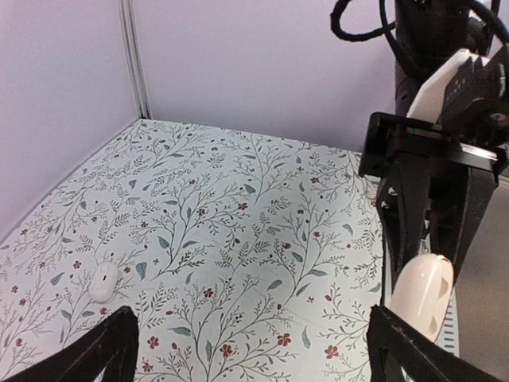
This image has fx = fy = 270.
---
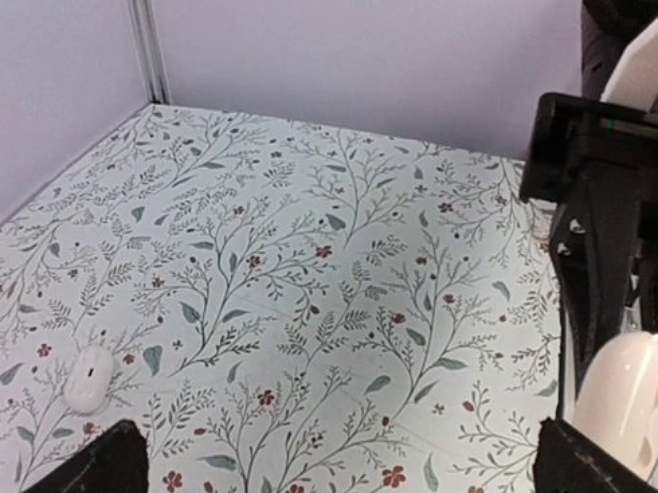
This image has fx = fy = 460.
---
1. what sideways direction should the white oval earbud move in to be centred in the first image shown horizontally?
Left.
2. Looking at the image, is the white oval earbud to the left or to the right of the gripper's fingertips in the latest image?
Right.
